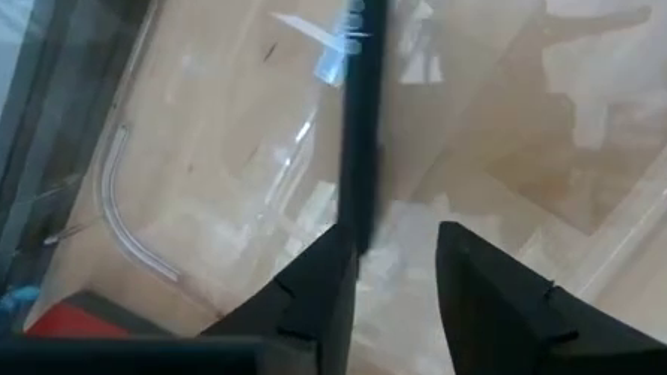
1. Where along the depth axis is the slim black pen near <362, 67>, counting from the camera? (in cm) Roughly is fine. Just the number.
13
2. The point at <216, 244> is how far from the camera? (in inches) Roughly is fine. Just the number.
6
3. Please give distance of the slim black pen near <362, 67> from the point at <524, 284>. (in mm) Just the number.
81
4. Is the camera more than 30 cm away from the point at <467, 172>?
No.
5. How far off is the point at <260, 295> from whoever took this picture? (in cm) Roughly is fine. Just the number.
7
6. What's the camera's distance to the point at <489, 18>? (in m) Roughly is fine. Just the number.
0.12
